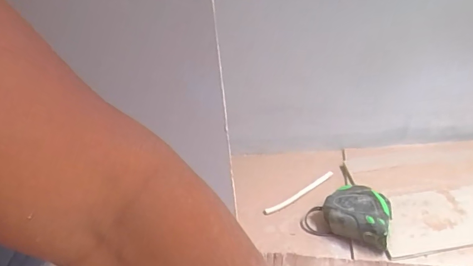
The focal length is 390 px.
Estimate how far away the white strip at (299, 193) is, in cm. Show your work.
Edge pixels: (264, 214), (333, 173)
Physical size ≈ 12.9 cm
Size in the image = √((333 − 264)² + (214 − 173)²) = 80 px
Depth = focal length × physical size / size in the image = 390 × 12.9 / 80 = 62.9 cm
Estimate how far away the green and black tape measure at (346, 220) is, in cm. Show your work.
Edge pixels: (305, 214), (388, 234)
Physical size ≈ 12.2 cm
Size in the image = √((388 − 305)² + (234 − 214)²) = 85 px
Depth = focal length × physical size / size in the image = 390 × 12.2 / 85 = 56.0 cm
